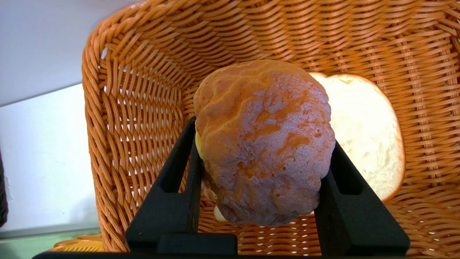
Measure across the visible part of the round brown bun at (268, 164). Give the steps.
True size: about 7.1 cm
Endpoints: (254, 60), (277, 224)
Apparent size = sqrt((277 - 254)^2 + (224 - 60)^2) = 166 px
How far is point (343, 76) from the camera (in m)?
0.170
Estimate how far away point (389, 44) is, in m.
0.182
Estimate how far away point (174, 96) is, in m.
0.215
